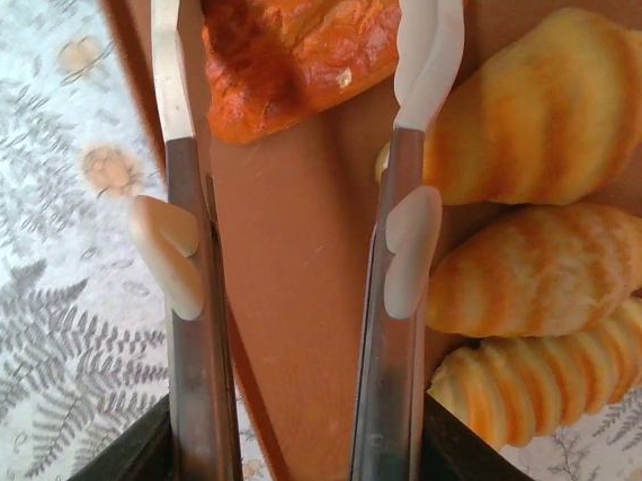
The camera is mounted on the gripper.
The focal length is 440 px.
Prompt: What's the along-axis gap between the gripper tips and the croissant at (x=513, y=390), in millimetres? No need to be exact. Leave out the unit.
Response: 101

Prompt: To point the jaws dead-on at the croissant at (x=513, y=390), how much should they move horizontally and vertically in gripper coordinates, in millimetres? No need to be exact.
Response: right 117 and down 90

